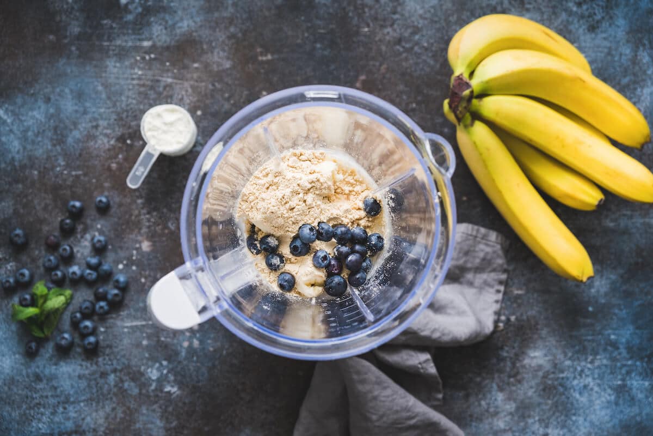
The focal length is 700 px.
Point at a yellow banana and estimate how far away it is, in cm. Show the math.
Pixel: (562, 91)
Edge pixels: (484, 60), (650, 131)
Apparent size = sqrt((650 - 484)**2 + (131 - 60)**2) = 181 px
Physical size ~ 14.7 cm
Distance = focal length * physical size / apparent size = 700 * 14.7 / 181 = 56.9 cm
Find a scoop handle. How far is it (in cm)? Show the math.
Pixel: (141, 167)
Edge pixels: (130, 187), (153, 148)
Apparent size = sqrt((153 - 130)**2 + (187 - 148)**2) = 45 px
Physical size ~ 3.9 cm
Distance = focal length * physical size / apparent size = 700 * 3.9 / 45 = 60.7 cm
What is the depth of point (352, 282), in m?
0.53
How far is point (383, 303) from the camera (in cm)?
54.8
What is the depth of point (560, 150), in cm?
57.2
